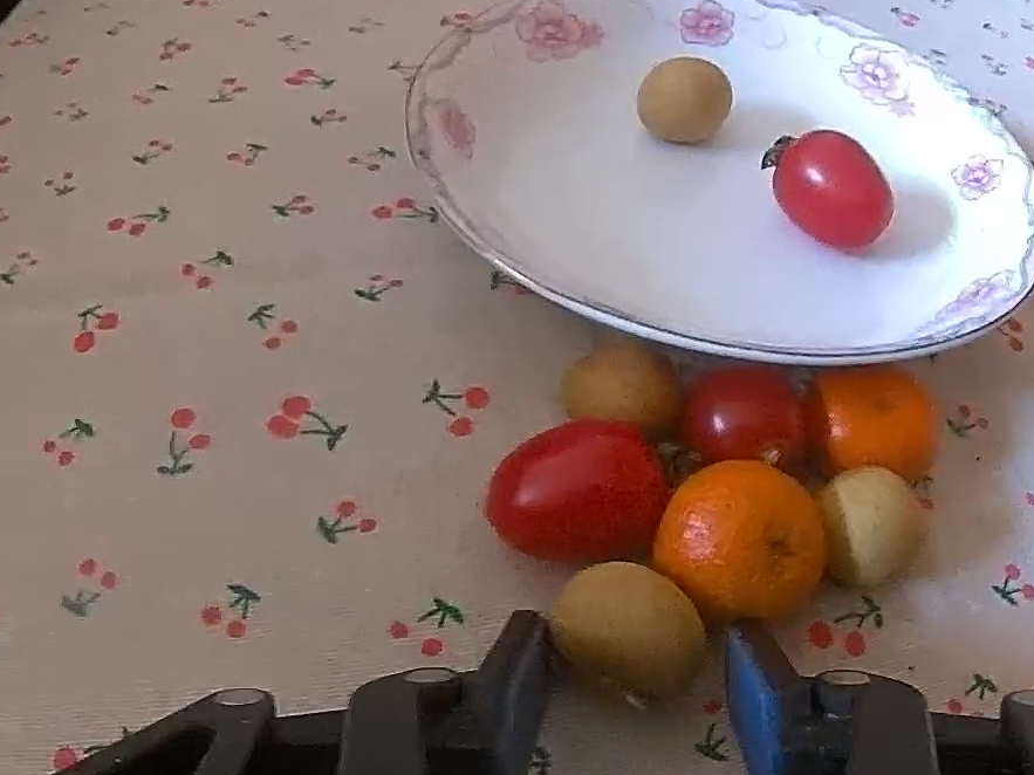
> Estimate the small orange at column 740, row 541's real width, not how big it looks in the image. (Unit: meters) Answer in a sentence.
The real-world width of the small orange at column 740, row 541 is close to 0.033m.
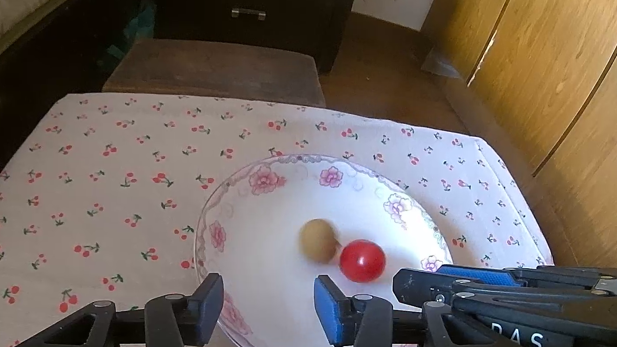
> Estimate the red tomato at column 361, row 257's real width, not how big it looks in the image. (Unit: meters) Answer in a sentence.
The real-world width of the red tomato at column 361, row 257 is close to 0.032m.
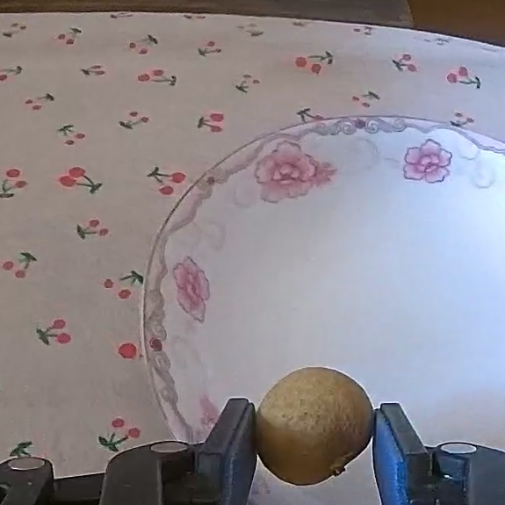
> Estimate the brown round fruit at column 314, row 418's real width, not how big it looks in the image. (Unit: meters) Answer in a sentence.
The real-world width of the brown round fruit at column 314, row 418 is close to 0.028m.
